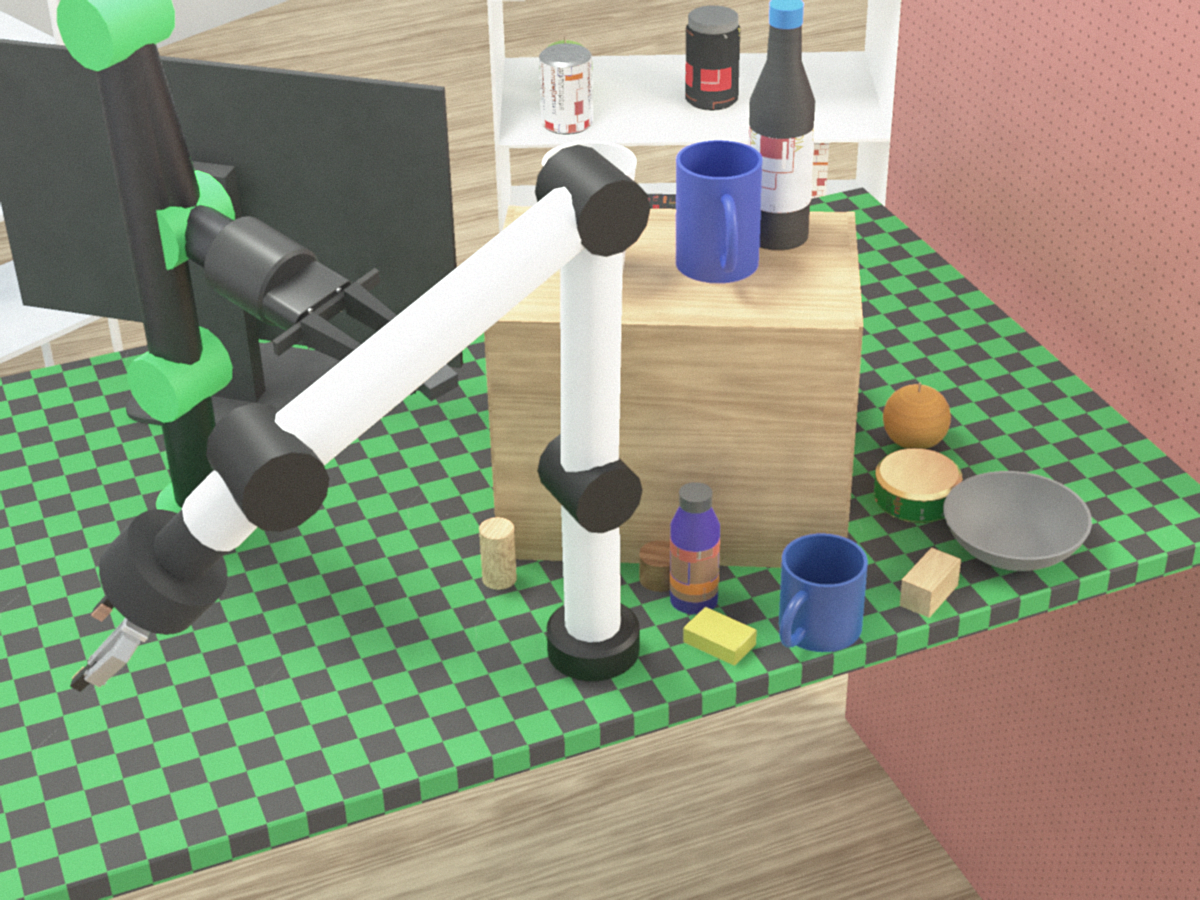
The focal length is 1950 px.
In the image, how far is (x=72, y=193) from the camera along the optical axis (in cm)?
203.7

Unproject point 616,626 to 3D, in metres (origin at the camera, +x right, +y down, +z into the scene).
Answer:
(0.015, 0.157, 1.741)

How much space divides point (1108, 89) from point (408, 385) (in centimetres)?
96.8

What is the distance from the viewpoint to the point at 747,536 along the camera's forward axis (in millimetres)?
1852

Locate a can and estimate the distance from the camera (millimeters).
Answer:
(915,484), 1918 millimeters

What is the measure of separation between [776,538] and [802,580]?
0.122m

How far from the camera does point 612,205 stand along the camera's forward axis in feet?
4.849

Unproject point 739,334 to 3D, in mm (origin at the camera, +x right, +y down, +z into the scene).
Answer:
(123, -102, 1722)

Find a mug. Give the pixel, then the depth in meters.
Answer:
(821, 605), 1.740 meters

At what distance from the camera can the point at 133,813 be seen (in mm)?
1622

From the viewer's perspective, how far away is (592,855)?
2842 millimetres

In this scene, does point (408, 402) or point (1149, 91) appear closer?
point (1149, 91)

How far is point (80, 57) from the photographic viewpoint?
1630 millimetres

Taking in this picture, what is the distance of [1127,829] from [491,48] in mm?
1312

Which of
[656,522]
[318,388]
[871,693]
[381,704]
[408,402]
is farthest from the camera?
[871,693]

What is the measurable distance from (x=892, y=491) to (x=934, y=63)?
26.31 inches

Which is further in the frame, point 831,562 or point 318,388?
point 831,562

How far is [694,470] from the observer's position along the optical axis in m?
1.812

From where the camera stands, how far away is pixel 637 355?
68.60 inches
